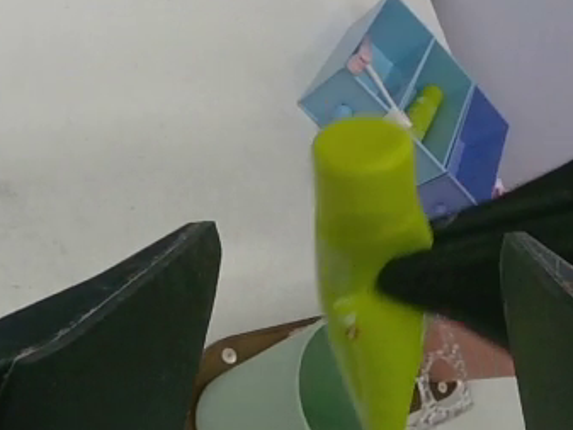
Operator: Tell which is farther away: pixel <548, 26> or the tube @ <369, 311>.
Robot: Pixel <548, 26>
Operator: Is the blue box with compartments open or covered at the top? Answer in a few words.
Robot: Open at the top
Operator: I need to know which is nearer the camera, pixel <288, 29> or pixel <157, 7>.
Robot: Pixel <157, 7>
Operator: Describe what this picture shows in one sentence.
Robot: Dark gripper fingers frame a yellow-green object on a pale surface, with a divided blue box holding small items behind it and a green cup-like container below.
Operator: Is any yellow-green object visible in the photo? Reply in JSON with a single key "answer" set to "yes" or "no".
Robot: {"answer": "yes"}
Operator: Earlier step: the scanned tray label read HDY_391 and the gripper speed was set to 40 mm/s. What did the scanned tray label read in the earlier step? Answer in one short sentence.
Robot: The tray label read HDY_391.
